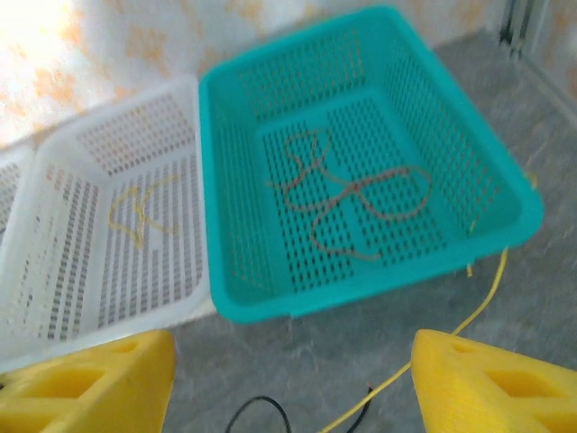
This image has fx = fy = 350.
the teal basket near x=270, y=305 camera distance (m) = 0.27
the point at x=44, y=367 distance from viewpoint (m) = 0.07
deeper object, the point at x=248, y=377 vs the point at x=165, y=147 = point at x=165, y=147
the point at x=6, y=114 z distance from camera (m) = 0.50
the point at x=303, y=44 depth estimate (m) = 0.45
